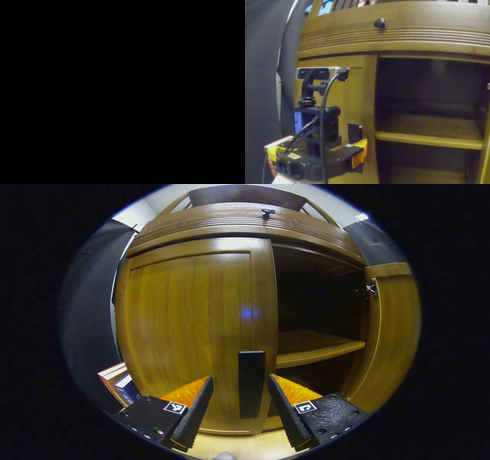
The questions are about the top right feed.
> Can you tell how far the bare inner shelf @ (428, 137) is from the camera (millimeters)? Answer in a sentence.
In camera coordinates, the bare inner shelf @ (428, 137) has a depth of 420 millimeters.
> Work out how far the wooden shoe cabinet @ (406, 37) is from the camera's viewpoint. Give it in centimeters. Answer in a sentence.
From the viewpoint of this photo, the wooden shoe cabinet @ (406, 37) is 41.0 centimeters away.
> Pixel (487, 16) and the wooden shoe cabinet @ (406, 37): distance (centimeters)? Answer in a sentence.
The wooden shoe cabinet @ (406, 37) lies at a distance from pixel (487, 16) of about 19.2 centimeters.
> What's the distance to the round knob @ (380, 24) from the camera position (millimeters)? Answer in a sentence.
The estimated depth of the round knob @ (380, 24) from the camera is 423 millimeters.
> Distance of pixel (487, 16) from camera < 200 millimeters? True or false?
False.
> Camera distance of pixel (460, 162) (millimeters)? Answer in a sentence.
Pixel (460, 162) has a depth from the camera of 678 millimeters.
